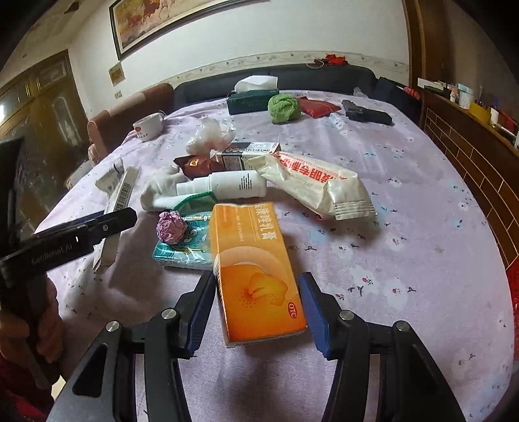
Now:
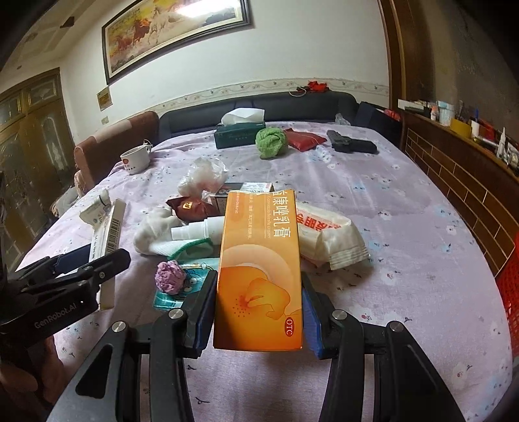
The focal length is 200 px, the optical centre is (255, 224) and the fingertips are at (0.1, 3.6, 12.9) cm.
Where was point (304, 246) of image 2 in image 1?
[308, 197]
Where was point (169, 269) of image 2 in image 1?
[170, 219]
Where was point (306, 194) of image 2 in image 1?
[315, 156]
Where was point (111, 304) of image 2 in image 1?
[113, 258]
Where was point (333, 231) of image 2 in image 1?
[339, 182]
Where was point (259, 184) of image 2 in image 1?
[266, 144]
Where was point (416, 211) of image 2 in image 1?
[427, 182]
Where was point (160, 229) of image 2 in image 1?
[166, 185]
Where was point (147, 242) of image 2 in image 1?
[153, 198]
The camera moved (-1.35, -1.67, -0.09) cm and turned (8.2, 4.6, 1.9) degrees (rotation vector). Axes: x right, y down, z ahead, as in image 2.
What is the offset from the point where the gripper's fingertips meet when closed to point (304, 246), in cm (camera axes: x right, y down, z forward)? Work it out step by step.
In image 1: (308, 197)
Lens distortion: too large to triangulate
Depth ≈ 16.2 cm
Right of the camera = (x − centre x) × depth / focal length = (304 − 255) × 16.2 / 200 = 4.0 cm
Down from the camera = (y − centre y) × depth / focal length = (246 − 224) × 16.2 / 200 = 1.8 cm
From the fingertips = (right, down, depth) − fingertips = (4.0, 1.8, 16.2) − (0.1, 3.6, 12.9) = (3.9, -1.8, 3.3) cm
Between the fingers? no
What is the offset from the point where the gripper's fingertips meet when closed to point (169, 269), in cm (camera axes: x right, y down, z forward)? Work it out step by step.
In image 1: (170, 219)
Lens distortion: small
With the camera's turn undone = (170, 219) rotated by (-8.2, -4.6, -1.9) degrees = (150, 251)
Parallax in x = 150 − 169 = -19 px
Pixels from centre = 150 − 255 = -105 px
Depth = (focal length × move right − pixels from centre × move ahead) / parallax = (200 × (-1.35) − (-105) × (-0.09)) / (-19) = (-270 − 9.45) / (-19) = -279.45 / (-19) = 14.7 cm
Right of the camera ≈ -7.0 cm
Down from the camera ≈ 3.7 cm
From the fingertips = (right, down, depth) − fingertips = (-7.0, 3.7, 14.7) − (0.1, 3.6, 12.9) = (-7.1, 0.1, 1.8) cm
Between the fingers? no
